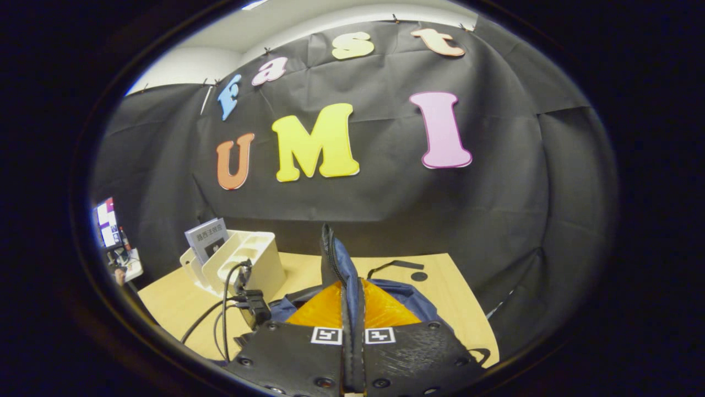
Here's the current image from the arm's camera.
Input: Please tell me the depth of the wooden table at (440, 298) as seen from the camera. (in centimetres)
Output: 40.7 centimetres
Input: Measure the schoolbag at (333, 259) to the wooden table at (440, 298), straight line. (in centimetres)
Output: 42.7 centimetres
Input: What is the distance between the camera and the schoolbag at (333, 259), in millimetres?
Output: 154 millimetres
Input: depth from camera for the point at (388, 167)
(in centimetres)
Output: 55.0 centimetres
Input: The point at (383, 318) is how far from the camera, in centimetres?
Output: 8.3 centimetres
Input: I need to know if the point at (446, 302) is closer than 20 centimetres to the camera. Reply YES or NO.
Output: NO
